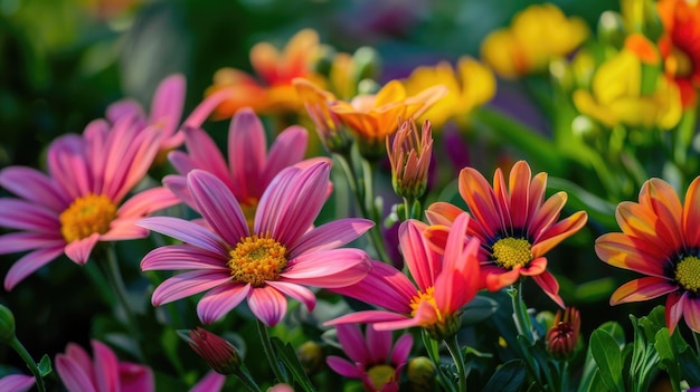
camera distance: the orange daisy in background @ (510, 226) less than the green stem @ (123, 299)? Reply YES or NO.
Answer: YES.
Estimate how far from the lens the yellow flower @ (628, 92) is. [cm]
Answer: I'd estimate 53.2 cm.
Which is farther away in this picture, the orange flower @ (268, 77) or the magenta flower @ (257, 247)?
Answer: That's the orange flower.
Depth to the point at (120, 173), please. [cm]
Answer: Somewhere near 47.4 cm.
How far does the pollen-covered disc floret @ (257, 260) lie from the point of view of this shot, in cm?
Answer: The camera is 40.0 cm from the pollen-covered disc floret @ (257, 260).
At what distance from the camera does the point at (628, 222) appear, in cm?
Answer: It's 38.8 cm away.
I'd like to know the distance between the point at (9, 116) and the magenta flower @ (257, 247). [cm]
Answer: It's about 27.4 cm.
